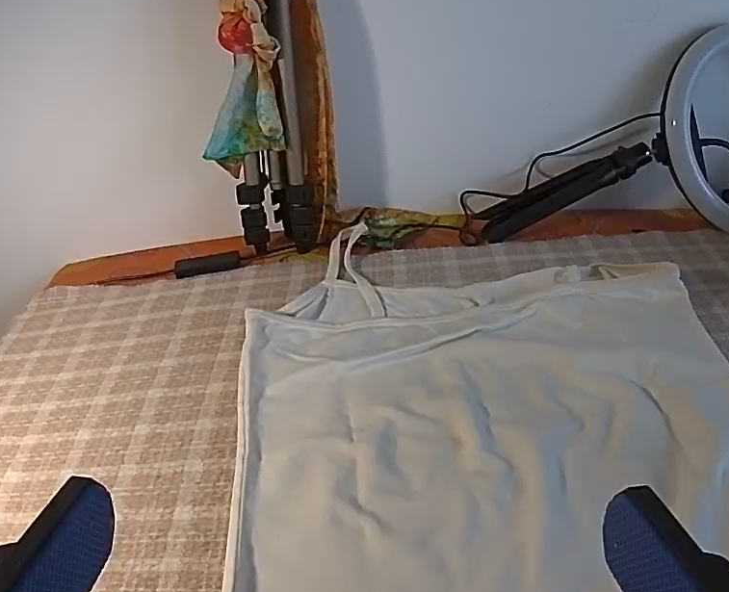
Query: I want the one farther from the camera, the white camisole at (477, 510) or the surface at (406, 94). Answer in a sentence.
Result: The surface at (406, 94) is deeper.
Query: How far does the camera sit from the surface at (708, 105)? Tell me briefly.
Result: 22.4 in, roughly.
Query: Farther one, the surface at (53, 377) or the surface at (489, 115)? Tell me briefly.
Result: Probably the surface at (489, 115).
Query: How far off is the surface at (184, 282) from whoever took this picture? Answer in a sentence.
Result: It's 24.2 in away.
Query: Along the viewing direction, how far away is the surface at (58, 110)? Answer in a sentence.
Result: I'd estimate 22.5 in.
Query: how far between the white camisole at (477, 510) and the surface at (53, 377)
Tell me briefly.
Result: Straight line: 16.0 in.
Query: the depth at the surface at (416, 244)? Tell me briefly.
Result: 24.3 in or so.
